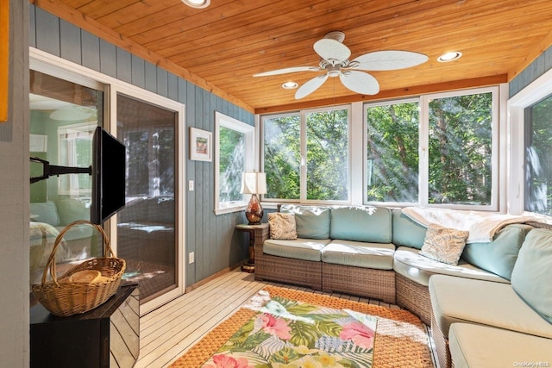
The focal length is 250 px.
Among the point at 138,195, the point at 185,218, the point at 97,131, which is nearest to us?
the point at 97,131

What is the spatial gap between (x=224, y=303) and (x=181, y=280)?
22.2 inches

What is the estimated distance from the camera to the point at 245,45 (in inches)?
89.5

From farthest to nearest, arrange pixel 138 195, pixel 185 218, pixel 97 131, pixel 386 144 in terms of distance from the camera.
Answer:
pixel 386 144, pixel 185 218, pixel 138 195, pixel 97 131

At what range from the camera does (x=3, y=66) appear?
2.23ft

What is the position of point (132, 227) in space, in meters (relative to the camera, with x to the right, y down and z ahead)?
(-1.31, 0.39, 2.31)

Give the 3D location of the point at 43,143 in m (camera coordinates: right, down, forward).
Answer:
(-1.57, -0.27, 1.71)

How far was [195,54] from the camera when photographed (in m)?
2.47

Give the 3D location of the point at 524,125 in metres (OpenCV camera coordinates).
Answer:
(2.68, -0.63, 2.72)

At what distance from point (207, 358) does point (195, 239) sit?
1425mm

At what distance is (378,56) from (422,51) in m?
0.90

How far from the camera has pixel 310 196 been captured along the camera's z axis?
13.1ft

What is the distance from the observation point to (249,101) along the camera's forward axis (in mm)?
3887

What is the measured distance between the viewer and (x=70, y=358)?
1173 mm

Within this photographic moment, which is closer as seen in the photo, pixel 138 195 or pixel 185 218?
pixel 138 195

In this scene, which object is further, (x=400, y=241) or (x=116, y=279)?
(x=400, y=241)

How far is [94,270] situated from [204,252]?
1.68 m

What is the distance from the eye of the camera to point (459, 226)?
2.60m

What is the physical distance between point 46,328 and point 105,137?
96cm

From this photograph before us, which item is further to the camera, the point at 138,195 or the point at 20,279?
the point at 138,195

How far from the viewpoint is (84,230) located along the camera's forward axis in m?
1.93

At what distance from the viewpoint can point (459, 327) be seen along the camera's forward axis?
134 centimetres

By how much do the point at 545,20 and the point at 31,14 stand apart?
360cm
